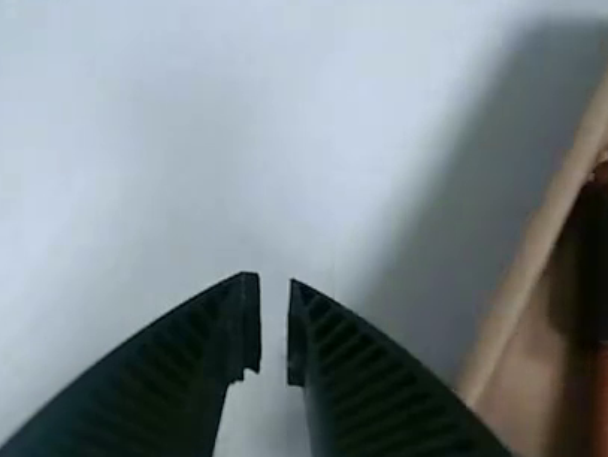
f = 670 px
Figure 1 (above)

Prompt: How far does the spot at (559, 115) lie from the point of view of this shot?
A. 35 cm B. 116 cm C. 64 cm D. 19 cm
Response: D.

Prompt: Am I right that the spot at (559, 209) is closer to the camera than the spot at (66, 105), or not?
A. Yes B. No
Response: A.

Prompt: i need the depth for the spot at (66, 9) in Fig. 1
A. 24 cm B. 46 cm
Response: A.

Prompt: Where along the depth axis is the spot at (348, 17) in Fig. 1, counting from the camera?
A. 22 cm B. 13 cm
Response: A.

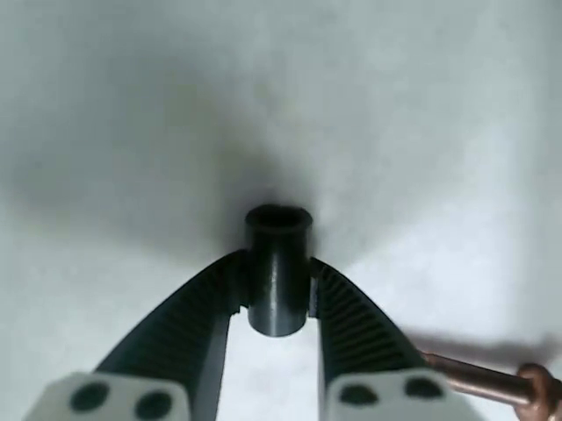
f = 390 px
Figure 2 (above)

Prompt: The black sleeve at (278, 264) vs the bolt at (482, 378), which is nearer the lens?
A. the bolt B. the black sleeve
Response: B.

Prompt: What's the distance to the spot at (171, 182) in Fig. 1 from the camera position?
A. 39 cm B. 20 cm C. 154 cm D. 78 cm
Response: B.

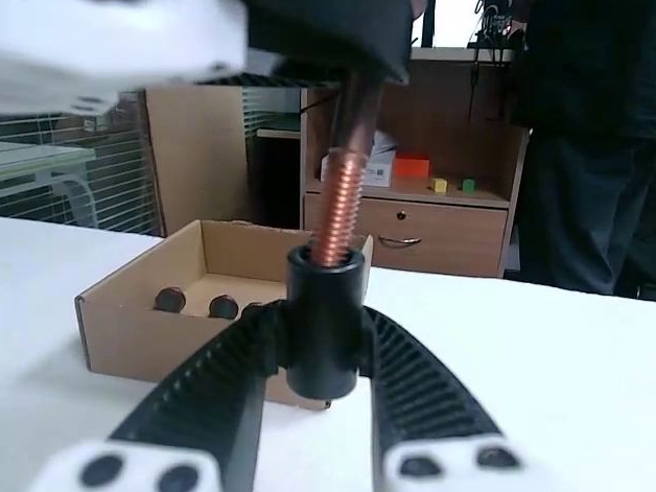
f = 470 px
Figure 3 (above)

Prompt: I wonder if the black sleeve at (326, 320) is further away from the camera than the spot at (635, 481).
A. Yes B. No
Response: B.

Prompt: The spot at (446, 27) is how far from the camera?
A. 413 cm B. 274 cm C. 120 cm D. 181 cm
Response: D.

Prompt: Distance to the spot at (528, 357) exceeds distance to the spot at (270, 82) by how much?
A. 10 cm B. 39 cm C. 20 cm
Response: C.

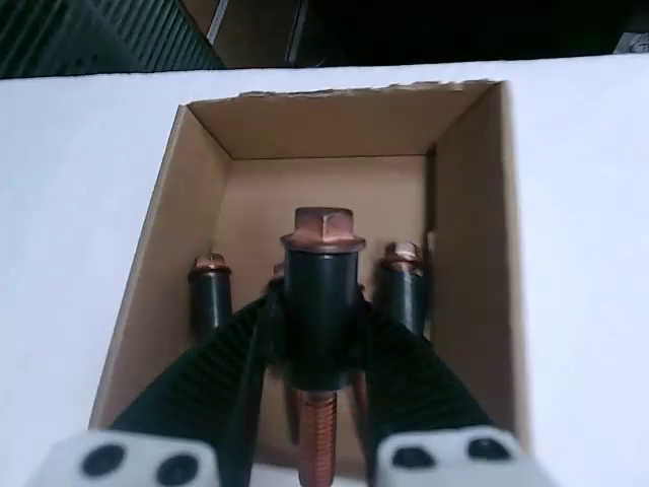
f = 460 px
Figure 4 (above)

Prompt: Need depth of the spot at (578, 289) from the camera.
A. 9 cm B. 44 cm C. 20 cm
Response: C.

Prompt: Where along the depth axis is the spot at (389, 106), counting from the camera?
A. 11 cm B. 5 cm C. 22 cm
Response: C.

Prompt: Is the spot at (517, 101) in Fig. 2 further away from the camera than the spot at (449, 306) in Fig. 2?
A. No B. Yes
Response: A.

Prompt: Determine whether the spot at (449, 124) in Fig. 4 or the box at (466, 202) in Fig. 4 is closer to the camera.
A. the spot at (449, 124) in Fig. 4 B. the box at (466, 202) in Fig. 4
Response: B.

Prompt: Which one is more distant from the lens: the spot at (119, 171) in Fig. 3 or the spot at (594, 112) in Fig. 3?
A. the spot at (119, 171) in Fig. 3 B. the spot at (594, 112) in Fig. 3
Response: A.

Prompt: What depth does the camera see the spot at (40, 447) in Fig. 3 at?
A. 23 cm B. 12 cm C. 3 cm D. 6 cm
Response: A.

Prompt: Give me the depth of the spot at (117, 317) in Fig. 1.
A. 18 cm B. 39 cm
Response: A.

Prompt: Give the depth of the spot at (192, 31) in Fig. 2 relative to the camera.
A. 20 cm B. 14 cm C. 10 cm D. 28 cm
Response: C.

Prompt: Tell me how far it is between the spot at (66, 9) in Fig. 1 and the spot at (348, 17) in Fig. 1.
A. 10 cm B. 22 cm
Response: A.

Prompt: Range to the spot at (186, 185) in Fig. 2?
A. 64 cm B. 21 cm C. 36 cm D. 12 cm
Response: D.

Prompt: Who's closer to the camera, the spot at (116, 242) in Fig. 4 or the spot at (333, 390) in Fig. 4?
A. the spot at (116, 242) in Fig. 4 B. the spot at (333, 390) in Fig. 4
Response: B.

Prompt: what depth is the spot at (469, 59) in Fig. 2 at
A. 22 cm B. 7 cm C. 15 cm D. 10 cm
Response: D.

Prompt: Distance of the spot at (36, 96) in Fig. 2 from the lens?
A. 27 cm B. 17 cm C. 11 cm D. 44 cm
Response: C.

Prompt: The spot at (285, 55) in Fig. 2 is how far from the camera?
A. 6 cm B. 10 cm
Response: B.

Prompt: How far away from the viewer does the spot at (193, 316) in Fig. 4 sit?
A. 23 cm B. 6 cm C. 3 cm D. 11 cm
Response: A.

